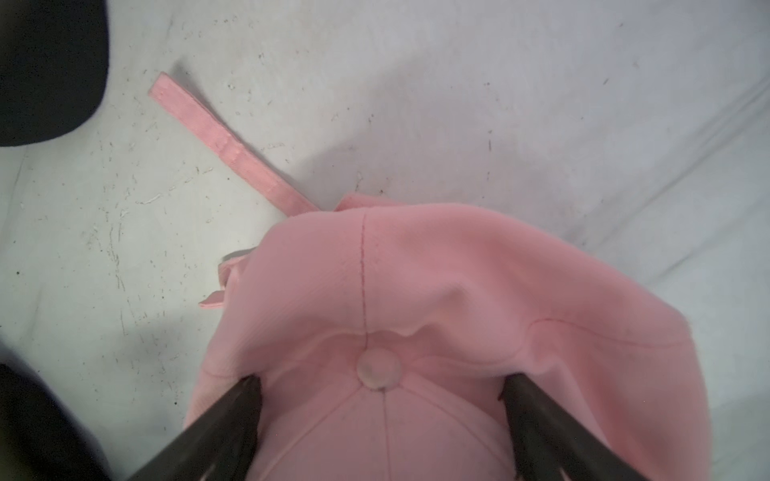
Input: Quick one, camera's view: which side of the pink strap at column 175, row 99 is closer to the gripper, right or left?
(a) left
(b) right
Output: b
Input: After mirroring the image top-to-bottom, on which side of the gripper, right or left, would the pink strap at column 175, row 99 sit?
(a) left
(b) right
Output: a
